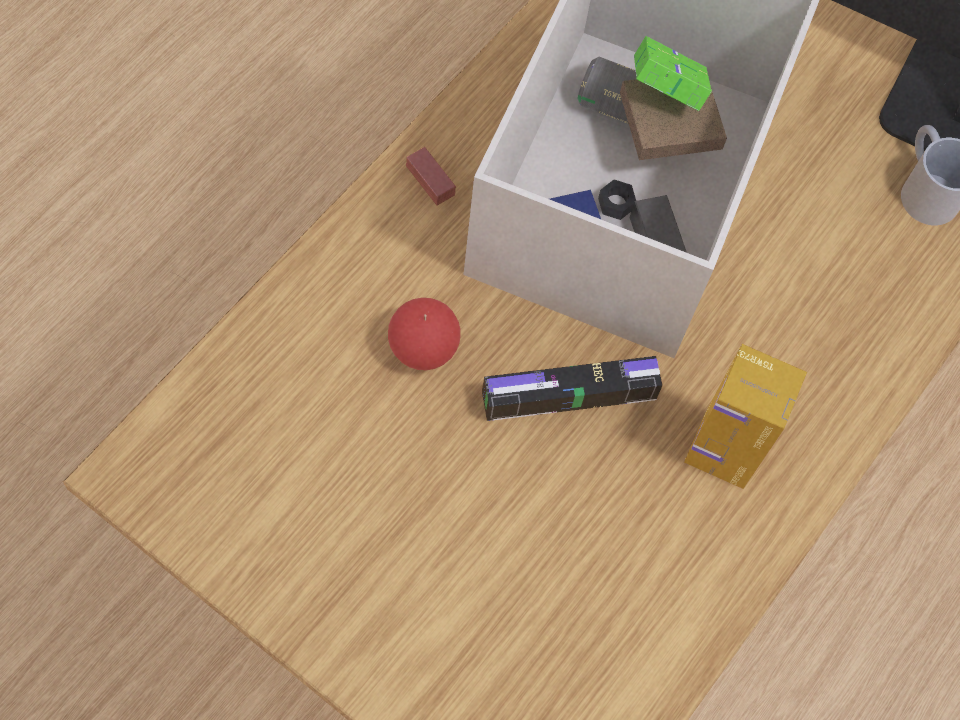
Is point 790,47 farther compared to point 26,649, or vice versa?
point 26,649

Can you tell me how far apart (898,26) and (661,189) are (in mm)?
346

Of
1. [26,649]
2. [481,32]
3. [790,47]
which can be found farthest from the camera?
[481,32]

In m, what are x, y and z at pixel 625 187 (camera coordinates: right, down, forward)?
(0.171, -0.203, 1.767)

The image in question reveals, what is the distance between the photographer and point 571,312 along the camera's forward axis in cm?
170.9

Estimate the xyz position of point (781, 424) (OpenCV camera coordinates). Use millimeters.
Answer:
(297, 64, 1481)

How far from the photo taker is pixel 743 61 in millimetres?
1803

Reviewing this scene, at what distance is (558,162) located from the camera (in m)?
1.80

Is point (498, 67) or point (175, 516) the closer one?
point (175, 516)

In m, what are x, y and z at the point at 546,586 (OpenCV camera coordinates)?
(0.070, 0.240, 1.591)

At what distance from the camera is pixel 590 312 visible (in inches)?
66.55

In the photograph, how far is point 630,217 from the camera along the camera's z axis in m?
1.77

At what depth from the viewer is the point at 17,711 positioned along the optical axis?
2293mm

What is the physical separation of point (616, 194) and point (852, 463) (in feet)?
1.37

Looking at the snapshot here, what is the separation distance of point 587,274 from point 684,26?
0.37m

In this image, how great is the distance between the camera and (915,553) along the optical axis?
2482 millimetres

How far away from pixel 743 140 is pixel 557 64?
25.3cm

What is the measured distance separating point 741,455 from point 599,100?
0.48 meters

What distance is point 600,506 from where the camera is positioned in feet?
5.35

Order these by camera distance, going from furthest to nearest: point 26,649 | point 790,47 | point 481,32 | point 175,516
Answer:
point 481,32, point 26,649, point 790,47, point 175,516

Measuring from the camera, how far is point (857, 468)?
1.67 meters

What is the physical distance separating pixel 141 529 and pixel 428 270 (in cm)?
43.6
